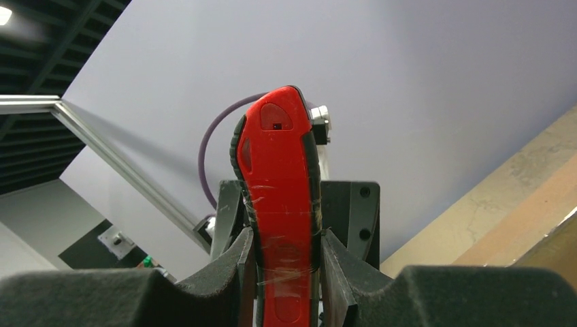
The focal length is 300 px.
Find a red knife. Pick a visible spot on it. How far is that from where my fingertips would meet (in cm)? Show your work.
Where the fingertips would meet: pixel (290, 220), depth ≈ 14.8 cm
Red knife: pixel (279, 170), depth ≈ 12.6 cm
Forward = object depth − fingertip depth = 12.6 − 14.8 = -2.2 cm
Right of the fingertips ≈ -0.4 cm
Down from the fingertips ≈ -2.5 cm
Distance = √(forward² + right² + down²) = √((-2.2)² + (-0.4)² + (-2.5)²) = 3.4 cm
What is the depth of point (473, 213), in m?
0.649
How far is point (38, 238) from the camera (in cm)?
325.9
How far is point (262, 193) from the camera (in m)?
0.128
